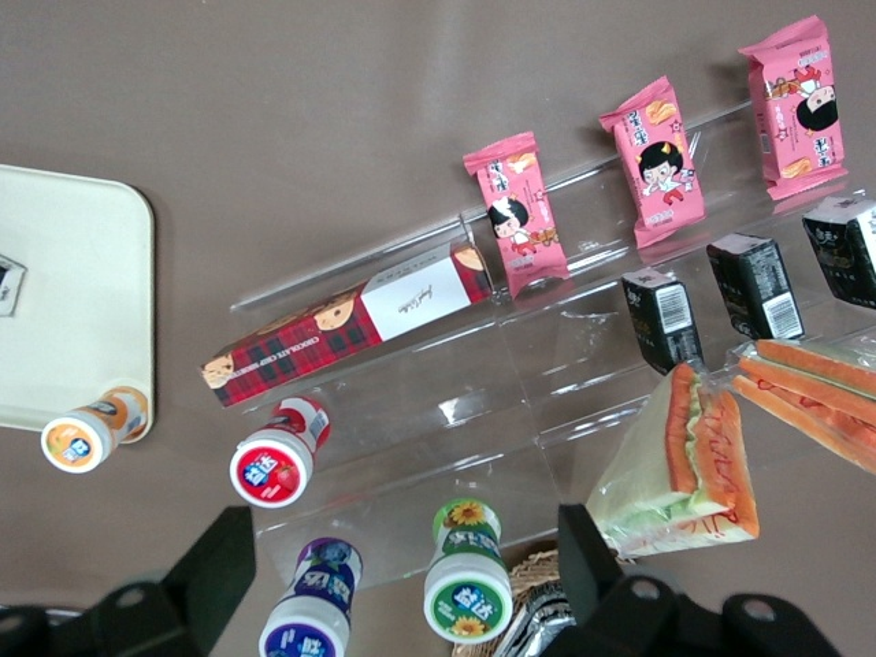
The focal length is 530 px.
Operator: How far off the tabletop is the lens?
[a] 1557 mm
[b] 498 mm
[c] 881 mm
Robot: b
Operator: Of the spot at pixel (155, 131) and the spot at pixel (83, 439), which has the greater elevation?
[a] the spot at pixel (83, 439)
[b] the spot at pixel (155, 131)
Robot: a
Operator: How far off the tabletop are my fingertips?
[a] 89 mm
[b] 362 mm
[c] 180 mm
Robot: b
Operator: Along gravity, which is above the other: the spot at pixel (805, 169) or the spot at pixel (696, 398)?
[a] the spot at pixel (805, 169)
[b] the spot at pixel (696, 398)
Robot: b
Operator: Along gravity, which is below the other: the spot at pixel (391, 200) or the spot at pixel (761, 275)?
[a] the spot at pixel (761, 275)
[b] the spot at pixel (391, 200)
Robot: b
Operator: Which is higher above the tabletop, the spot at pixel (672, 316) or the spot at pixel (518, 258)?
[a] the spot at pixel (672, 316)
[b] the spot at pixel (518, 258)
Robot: a
